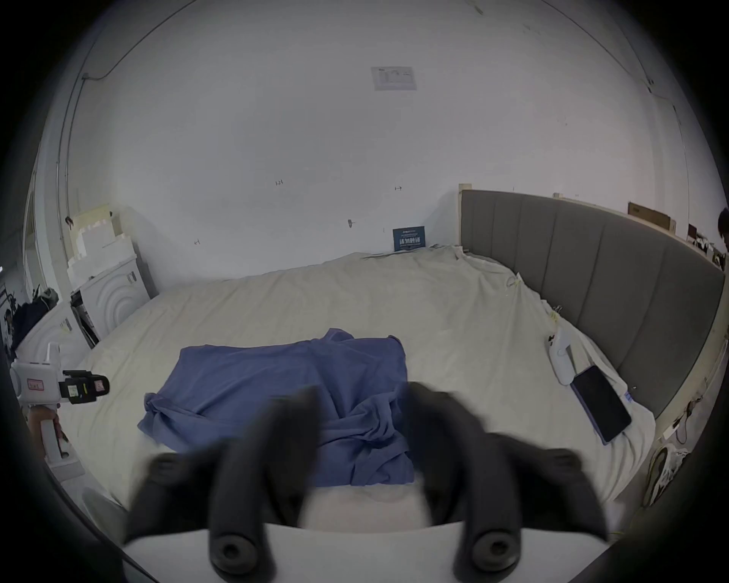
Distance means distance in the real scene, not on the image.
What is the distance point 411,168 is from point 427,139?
7.69 inches

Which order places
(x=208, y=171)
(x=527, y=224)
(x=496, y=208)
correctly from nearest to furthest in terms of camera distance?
(x=527, y=224)
(x=496, y=208)
(x=208, y=171)

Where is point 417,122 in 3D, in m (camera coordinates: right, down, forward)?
(0.271, -0.883, 0.876)

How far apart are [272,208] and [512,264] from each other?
1.15m

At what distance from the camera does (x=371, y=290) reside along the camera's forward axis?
28.08 inches

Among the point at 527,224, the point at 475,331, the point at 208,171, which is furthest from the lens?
the point at 208,171

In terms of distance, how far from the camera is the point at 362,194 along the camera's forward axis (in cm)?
104.5

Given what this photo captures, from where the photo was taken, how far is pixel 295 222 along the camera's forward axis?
108.6 centimetres

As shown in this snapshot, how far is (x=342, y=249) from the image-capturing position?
116.7 cm

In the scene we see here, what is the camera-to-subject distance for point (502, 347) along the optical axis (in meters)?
0.39

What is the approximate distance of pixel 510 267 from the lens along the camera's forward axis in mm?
640

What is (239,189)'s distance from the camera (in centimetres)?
97.9

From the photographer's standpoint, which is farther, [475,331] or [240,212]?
[240,212]

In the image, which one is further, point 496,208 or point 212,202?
point 212,202

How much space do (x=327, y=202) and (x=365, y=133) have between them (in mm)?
421

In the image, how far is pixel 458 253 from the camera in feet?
2.83

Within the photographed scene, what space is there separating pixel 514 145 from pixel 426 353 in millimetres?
1369

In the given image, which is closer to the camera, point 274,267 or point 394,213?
point 394,213

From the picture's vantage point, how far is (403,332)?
50.4 cm

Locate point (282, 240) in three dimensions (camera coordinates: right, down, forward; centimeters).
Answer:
(-45.9, -29.0, 112.2)

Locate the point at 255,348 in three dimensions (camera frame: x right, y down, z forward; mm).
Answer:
(-284, 147, 504)

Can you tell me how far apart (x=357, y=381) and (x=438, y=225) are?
101.9 centimetres

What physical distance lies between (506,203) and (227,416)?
38.73 inches
